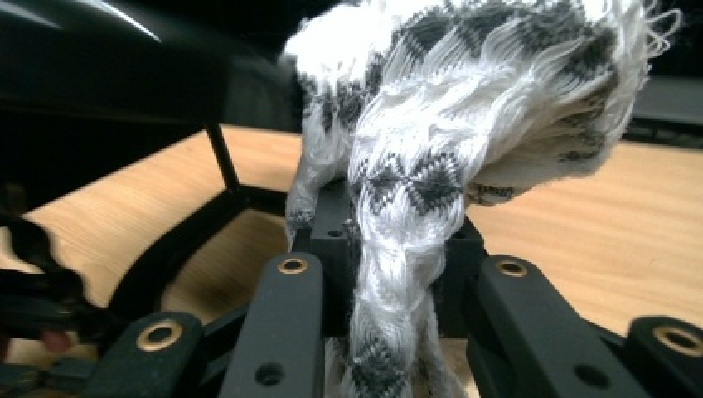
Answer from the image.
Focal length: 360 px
Input: How do point (662,229) and point (271,169) compare, which is closer to the camera?
Output: point (662,229)
Input: What's the depth to the cloth @ (465,106) in inches? Round it. Leave out the unit. (Use 'None' if it's out of view.)
Output: 3
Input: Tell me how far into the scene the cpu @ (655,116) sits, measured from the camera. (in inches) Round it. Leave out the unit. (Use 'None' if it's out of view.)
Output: None
Input: For this image, is point (231,246) less than 7 inches away from the camera?
Output: no
